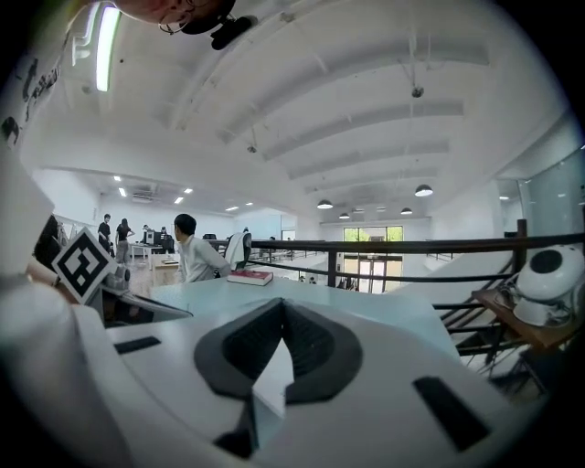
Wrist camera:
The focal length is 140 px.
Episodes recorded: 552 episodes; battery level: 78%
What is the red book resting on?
The red book is resting on a pale, light blue-green tabletop.
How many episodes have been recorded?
552 episodes
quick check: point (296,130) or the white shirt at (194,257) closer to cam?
The nearer one is the white shirt at (194,257).
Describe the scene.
A fisheye view shows a large, bright white room with a curved, ribbed ceiling and hanging lamps. A pale table with a red book stands in front of a dark railing, and a person in a light top sits nearby. More people stand in the background on the left, and a white rounded device sits on a wooden surface at right.
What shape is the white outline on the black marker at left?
Diamond
